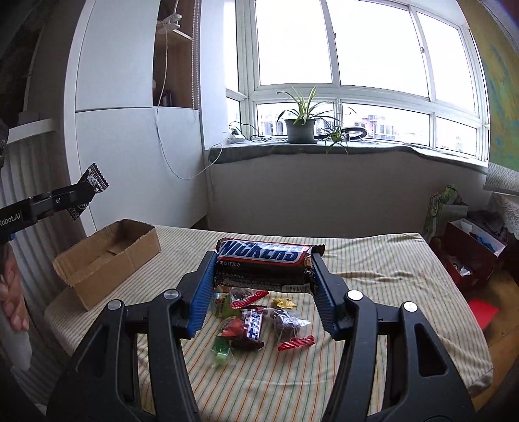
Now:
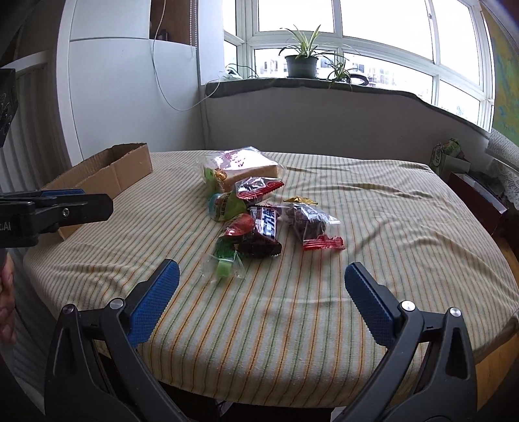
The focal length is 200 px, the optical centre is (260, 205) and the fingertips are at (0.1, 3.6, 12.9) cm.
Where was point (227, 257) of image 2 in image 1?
[222, 352]
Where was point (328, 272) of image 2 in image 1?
[297, 363]
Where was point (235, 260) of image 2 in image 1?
[229, 354]
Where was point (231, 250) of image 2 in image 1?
[226, 345]
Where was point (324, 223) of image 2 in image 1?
[296, 328]
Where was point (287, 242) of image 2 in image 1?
[270, 338]
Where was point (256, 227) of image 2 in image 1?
[244, 331]
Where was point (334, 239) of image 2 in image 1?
[305, 338]
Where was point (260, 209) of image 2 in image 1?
[249, 311]
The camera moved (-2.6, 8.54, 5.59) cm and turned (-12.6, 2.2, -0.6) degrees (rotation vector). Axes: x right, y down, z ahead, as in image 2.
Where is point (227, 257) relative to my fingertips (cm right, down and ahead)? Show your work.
Same point in image 1: (222, 352)
Lens distortion: too large to triangulate
Estimated depth ≈ 17.0 cm
Right of the camera ≈ -2.9 cm
Down from the camera ≈ 4.6 cm
From the fingertips = (right, down, depth) - fingertips = (-2.9, 4.6, 17.0) - (0.1, 3.6, 12.9) = (-3.0, 1.0, 4.1) cm
Would closing now pinch that exact spot? no
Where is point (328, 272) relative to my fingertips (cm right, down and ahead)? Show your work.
Same point in image 1: (297, 363)
Lens distortion: too large to triangulate
Estimated depth ≈ 16.3 cm
Right of the camera ≈ 6.1 cm
Down from the camera ≈ 6.0 cm
From the fingertips = (right, down, depth) - fingertips = (6.1, 6.0, 16.3) - (0.1, 3.6, 12.9) = (6.0, 2.4, 3.4) cm
Would closing now pinch that exact spot? no
